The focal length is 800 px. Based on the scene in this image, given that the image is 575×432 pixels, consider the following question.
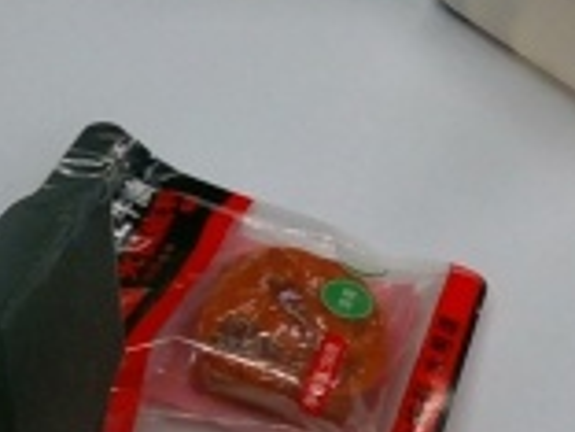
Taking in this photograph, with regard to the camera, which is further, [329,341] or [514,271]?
[514,271]

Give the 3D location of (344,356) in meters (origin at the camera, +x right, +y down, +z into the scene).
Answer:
(0.017, 0.042, 0.236)

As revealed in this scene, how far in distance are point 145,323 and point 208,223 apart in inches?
2.01

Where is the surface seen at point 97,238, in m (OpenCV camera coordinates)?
(-0.023, 0.003, 0.097)

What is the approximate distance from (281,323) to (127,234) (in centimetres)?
7.1

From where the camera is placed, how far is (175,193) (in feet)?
0.972

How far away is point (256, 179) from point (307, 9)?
0.118 meters

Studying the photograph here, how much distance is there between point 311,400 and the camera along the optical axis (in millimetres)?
222

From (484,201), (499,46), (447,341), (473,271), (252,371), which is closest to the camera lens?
(252,371)

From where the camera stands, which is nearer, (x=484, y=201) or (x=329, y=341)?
(x=329, y=341)

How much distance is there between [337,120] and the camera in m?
0.341

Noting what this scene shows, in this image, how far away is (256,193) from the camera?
1.012 ft

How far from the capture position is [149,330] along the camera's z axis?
24.2 cm

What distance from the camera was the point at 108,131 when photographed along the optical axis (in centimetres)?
29.6

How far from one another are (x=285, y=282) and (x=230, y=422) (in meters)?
0.049

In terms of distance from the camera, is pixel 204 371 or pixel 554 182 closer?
pixel 204 371

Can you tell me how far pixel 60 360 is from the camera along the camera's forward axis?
0.085 meters

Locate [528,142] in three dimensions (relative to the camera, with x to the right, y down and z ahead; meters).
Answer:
(0.104, -0.031, 0.343)

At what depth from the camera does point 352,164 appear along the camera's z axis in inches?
12.74

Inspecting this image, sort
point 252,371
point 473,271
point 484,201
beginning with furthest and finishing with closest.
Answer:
point 484,201
point 473,271
point 252,371

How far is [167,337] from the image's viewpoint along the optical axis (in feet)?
0.788

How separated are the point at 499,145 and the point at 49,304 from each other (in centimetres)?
28.4

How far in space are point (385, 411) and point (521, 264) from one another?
0.097 m
